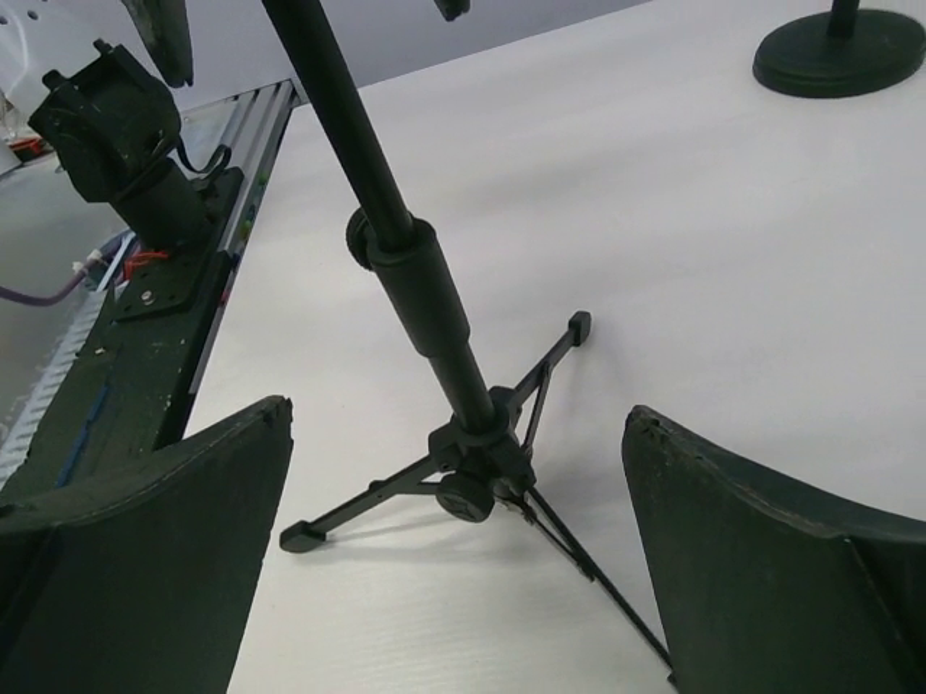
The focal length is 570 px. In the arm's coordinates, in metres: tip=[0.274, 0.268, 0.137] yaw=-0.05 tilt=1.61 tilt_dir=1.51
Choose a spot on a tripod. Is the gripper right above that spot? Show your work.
Tripod: at (478, 451)
Where the gripper would land: (524, 582)
Error right in the picture ≈ -0.006 m
Error up in the picture ≈ 0.025 m
Picture right, in the arm's axes = (cos(yaw), sin(yaw)) = (cos(-0.05), sin(-0.05)) = (0.999, -0.050)
Picture up, in the arm's axes = (-sin(yaw), cos(yaw)) = (0.050, 0.999)
Move = error right × picture right + error up × picture up = -0.006 × (0.999, -0.050) + 0.025 × (0.050, 0.999) = (-0.005, 0.025) m
Target = tip + move = (0.274, 0.268) + (-0.005, 0.025) = (0.269, 0.293) m
Distance to move = √((-0.005)² + 0.025²) = 0.025 m
Lined up (within 0.02 m)? 0.025 ≥ 0.02, so no
